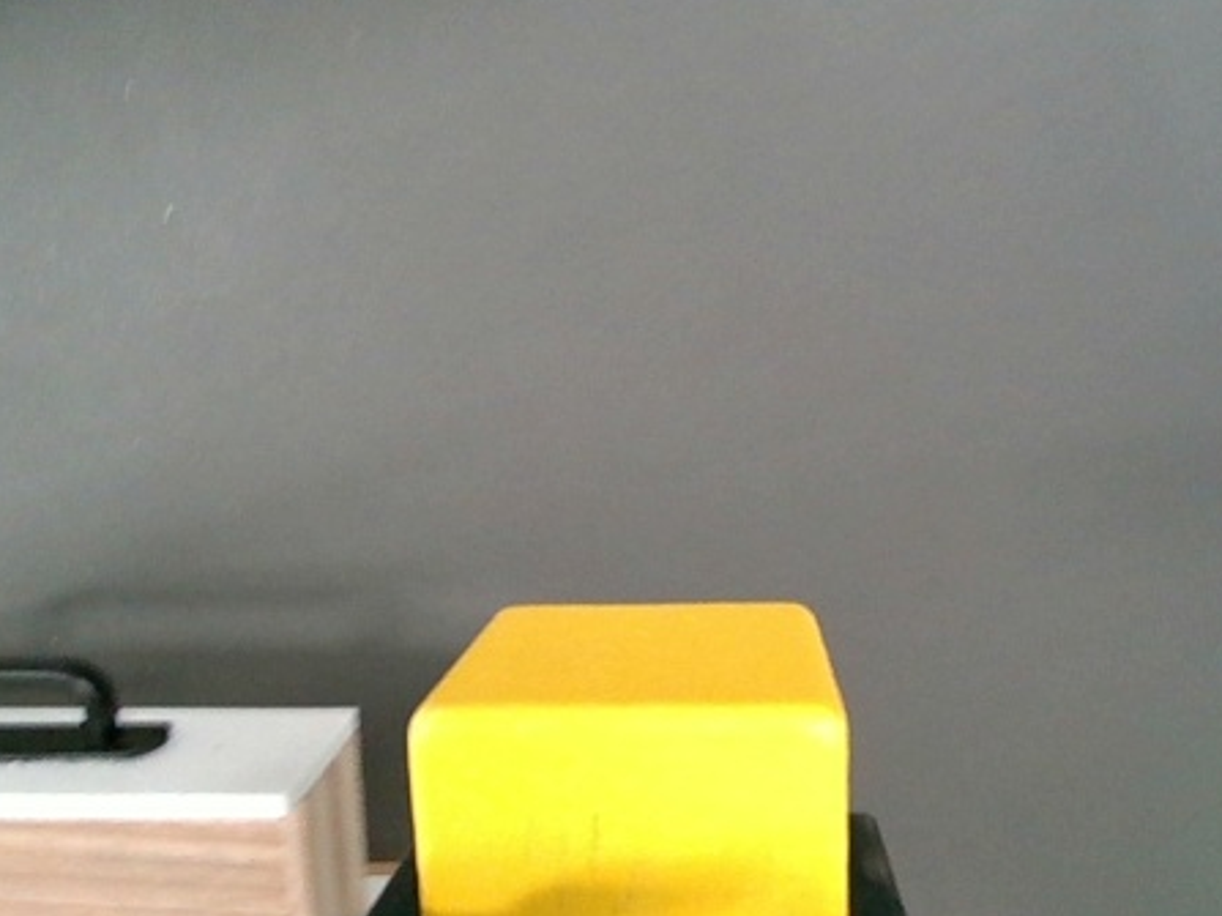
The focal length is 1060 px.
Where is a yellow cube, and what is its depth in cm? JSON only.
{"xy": [632, 766], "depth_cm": 12.2}
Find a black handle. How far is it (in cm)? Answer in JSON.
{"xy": [99, 736], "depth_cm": 39.5}
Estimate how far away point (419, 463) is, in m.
0.52
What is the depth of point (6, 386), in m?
0.51
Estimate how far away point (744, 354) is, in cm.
51.6
